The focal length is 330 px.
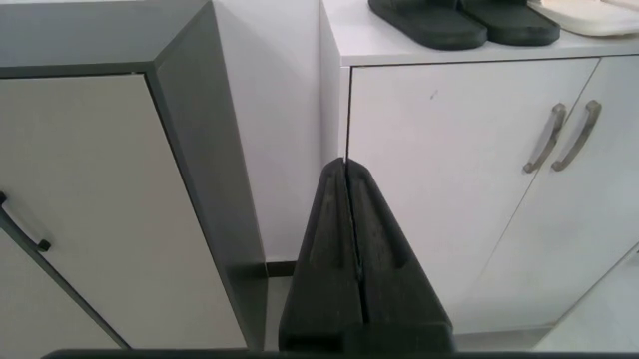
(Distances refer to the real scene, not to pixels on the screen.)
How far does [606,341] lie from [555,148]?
2.347ft

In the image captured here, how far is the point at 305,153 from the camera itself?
1.920 ft

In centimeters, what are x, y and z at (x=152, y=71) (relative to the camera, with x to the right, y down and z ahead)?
(-12.9, -8.8, 25.1)

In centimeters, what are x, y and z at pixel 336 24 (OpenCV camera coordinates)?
(1.7, -14.6, 29.6)

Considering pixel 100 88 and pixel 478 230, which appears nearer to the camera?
pixel 100 88

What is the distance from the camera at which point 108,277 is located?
42.0cm

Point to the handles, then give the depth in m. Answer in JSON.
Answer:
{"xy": [552, 138], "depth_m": 0.290}

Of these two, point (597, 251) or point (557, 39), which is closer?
point (557, 39)

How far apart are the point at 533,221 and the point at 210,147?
1.305ft

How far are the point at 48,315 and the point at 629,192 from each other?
0.77m

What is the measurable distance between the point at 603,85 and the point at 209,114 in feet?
1.26

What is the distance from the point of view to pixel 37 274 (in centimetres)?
40.0

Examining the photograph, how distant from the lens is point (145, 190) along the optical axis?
1.070 ft

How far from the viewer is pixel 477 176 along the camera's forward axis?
0.33 metres

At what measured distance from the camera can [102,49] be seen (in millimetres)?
266

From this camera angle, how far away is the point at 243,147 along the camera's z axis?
0.56 metres

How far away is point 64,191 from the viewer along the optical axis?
319mm

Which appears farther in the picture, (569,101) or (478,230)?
(478,230)
